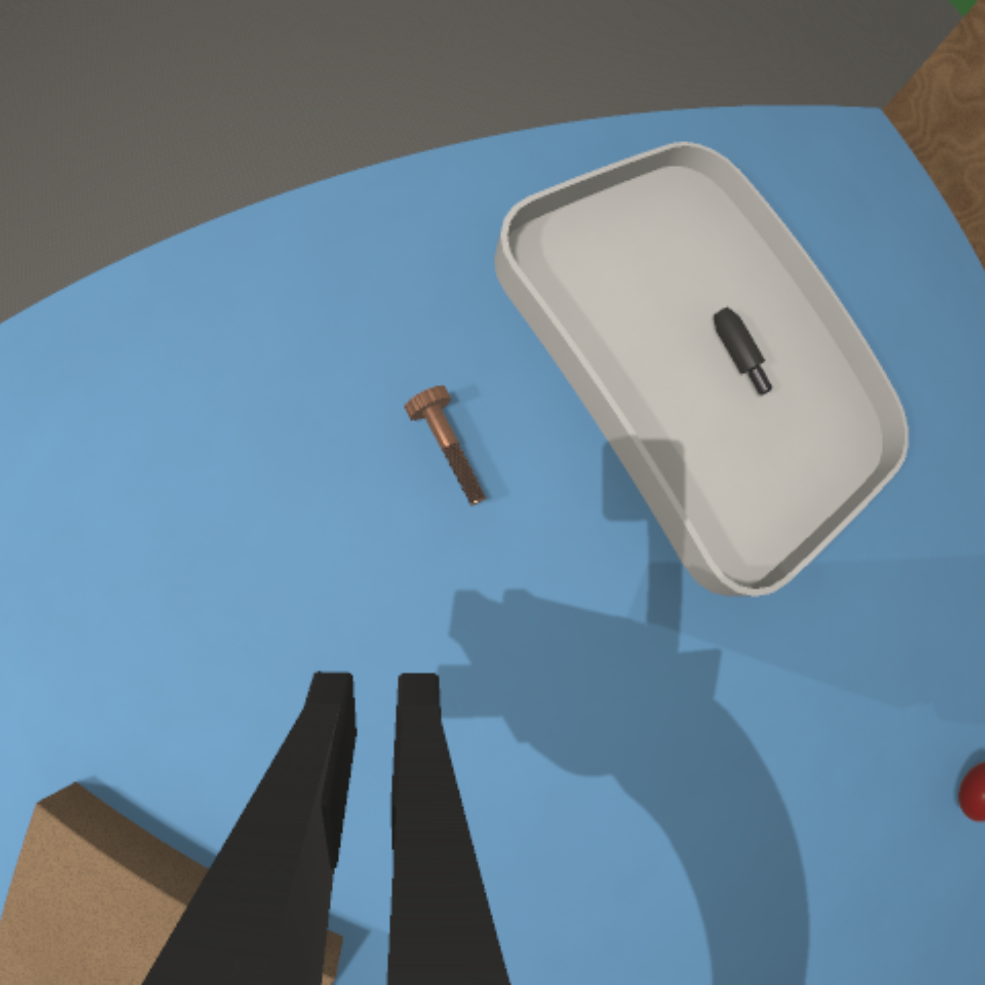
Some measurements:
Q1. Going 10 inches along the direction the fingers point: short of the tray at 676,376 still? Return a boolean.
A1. False

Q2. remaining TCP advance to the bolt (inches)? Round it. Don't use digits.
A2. Five inches.

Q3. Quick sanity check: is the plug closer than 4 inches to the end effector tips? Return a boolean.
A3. False

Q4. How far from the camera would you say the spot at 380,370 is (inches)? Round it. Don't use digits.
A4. Ten inches.

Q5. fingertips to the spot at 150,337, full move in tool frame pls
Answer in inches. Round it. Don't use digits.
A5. Left: five inches, up: four inches, forward: six inches.

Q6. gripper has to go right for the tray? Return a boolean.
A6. True

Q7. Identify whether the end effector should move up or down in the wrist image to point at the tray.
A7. Up.

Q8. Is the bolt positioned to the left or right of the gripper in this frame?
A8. Right.

